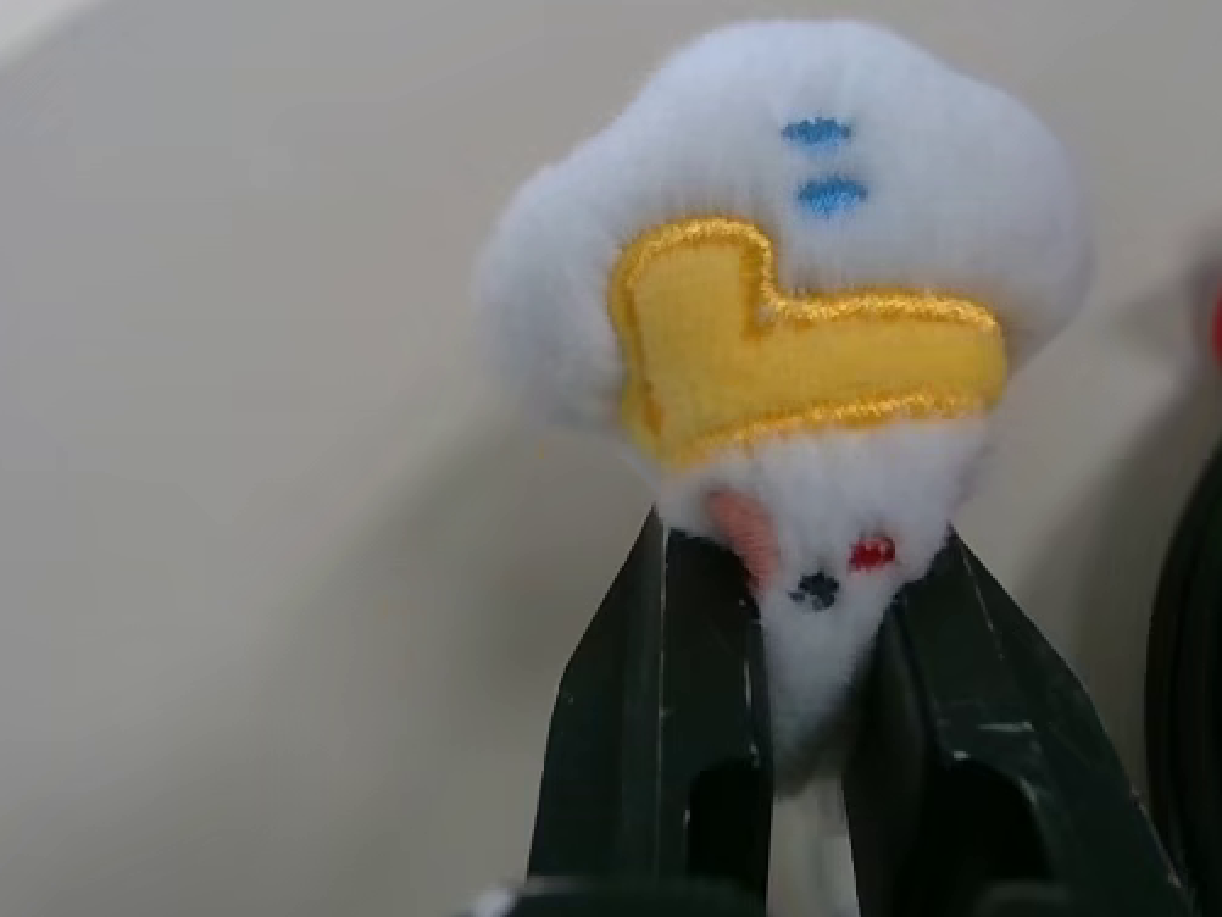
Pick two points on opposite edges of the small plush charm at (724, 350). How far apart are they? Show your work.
Actual size ~ 4.3 cm
Endpoints: (496, 229), (968, 480)
Size in pixels = sqrt((968 - 496)**2 + (480 - 229)**2) = 535 px
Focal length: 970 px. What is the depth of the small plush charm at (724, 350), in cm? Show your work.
Depth = focal length * actual size / size in pixels = 970 * 4.3 / 535 = 7.8 cm
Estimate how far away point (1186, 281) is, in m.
0.15
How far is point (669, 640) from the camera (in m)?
0.07
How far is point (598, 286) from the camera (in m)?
0.08
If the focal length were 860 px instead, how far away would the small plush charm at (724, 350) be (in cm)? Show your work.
Depth = focal length * actual size / size in pixels = 860 * 4.3 / 535 = 6.9 cm
